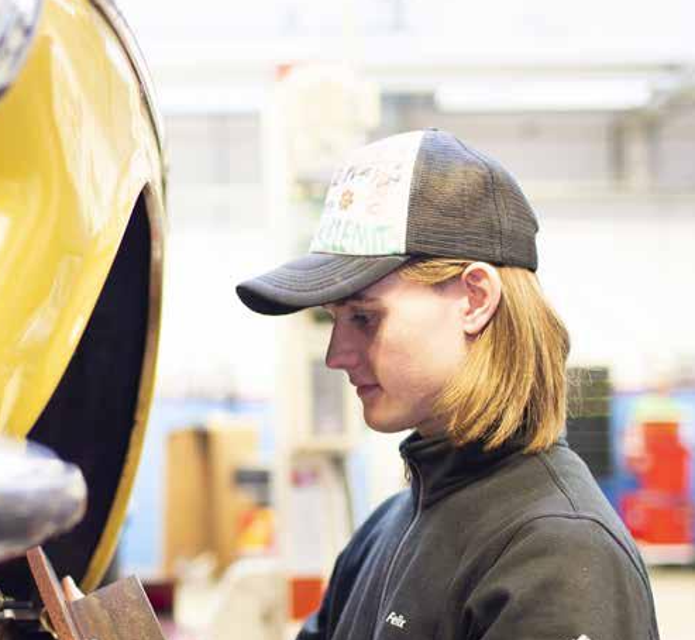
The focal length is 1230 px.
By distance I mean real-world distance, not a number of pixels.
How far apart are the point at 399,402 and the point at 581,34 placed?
28.2 feet

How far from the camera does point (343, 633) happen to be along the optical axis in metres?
1.33

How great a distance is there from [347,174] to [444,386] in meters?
0.26

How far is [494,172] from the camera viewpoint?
1.29 meters

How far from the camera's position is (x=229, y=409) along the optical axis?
9771 mm

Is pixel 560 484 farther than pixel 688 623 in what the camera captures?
No

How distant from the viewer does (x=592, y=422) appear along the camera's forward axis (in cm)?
904

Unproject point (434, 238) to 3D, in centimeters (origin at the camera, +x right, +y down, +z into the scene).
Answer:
(9, -8, 121)

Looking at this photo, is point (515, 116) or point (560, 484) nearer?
point (560, 484)

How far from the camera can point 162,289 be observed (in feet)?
4.24

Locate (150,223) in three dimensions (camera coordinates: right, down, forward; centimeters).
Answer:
(-20, -10, 126)

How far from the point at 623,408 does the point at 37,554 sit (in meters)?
9.39

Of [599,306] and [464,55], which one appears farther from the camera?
[599,306]

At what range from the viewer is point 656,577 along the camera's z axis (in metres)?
8.77

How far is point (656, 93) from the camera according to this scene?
10.6 m

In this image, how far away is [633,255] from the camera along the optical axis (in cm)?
1148

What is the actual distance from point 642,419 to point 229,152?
4522mm

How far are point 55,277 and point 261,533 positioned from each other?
6.63 metres

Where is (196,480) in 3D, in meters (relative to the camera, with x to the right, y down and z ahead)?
(-0.97, 1.03, 7.85)

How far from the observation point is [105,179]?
1049 millimetres

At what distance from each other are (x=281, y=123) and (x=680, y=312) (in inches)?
294

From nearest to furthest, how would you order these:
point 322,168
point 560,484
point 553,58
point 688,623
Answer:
point 560,484, point 322,168, point 688,623, point 553,58

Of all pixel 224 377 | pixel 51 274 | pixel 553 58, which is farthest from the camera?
pixel 224 377
